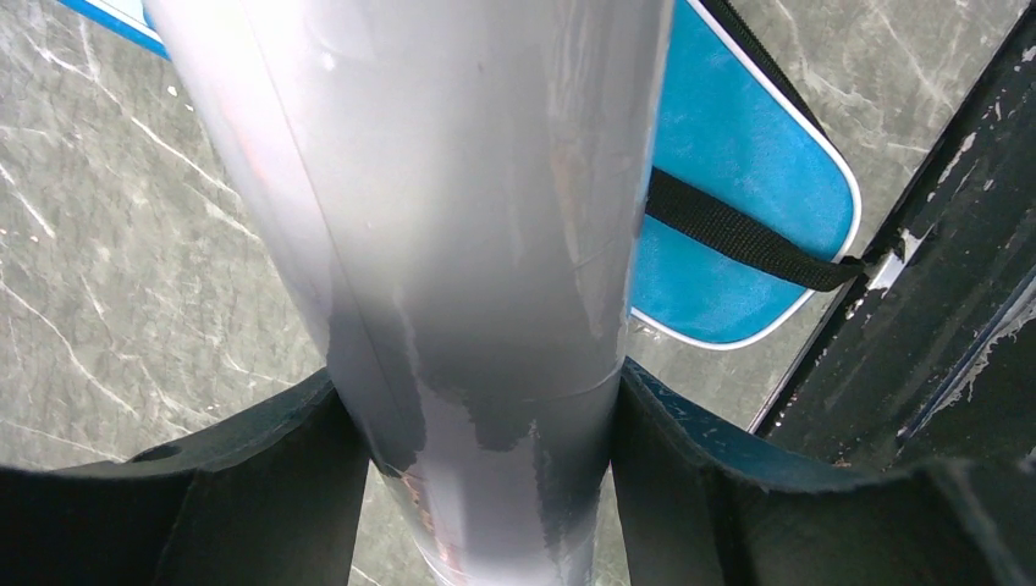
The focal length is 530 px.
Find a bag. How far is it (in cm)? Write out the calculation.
Position in the image: (753, 192)
Edge pixels: (736, 347), (780, 69)
Span in the image = √((780 − 736)² + (347 − 69)²) = 281 px
True span ≈ 11.8 cm
Depth = focal length × true span / span in the image = 530 × 11.8 / 281 = 22.3 cm
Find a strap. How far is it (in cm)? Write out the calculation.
Position in the image: (684, 208)
Edge pixels: (738, 262), (757, 222)
Span in the image = √((757 − 738)² + (262 − 222)²) = 44 px
True span ≈ 1.8 cm
Depth = focal length × true span / span in the image = 530 × 1.8 / 44 = 21.7 cm
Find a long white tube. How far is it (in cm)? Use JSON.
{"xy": [429, 127], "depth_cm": 5.9}
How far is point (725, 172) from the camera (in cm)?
22.0
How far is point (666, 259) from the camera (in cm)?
23.0
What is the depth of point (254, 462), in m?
0.075
